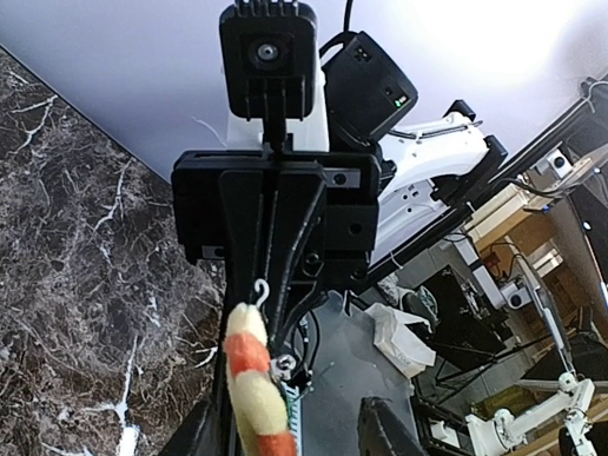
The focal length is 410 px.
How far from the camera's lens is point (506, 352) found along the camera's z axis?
306.4cm

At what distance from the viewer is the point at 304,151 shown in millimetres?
193

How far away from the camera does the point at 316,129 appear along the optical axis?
196mm

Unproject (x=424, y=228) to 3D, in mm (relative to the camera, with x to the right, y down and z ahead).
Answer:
(262, 2, 853)

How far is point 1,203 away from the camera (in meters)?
0.378

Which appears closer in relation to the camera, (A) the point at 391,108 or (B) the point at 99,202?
(A) the point at 391,108

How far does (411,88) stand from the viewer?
240 millimetres

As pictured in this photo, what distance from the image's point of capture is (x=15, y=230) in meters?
0.378

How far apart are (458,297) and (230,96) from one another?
144.39 inches

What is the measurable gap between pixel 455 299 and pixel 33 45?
3.583 metres

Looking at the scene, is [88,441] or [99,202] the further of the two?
[99,202]

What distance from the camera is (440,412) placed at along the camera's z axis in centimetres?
89.2

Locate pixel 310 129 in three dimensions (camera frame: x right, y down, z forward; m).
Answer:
(0.003, -0.048, 0.194)

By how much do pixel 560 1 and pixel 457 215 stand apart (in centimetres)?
49.0

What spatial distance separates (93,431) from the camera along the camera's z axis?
1.056ft

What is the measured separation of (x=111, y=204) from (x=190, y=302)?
0.182 metres

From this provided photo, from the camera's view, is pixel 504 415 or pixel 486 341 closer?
pixel 504 415
